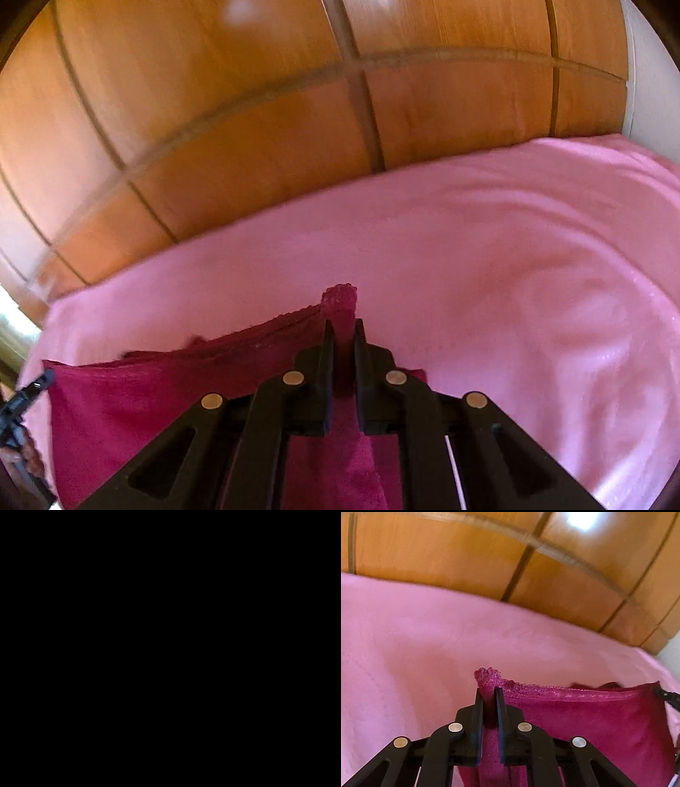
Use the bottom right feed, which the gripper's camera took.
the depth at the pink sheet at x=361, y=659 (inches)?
5.9 inches

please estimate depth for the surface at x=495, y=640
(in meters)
0.280 meters

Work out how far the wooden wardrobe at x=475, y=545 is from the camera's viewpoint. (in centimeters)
29.4 centimeters

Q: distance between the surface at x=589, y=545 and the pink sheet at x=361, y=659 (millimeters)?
477 millimeters

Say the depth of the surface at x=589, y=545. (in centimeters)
32.7 centimeters

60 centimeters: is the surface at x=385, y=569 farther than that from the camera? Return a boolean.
false

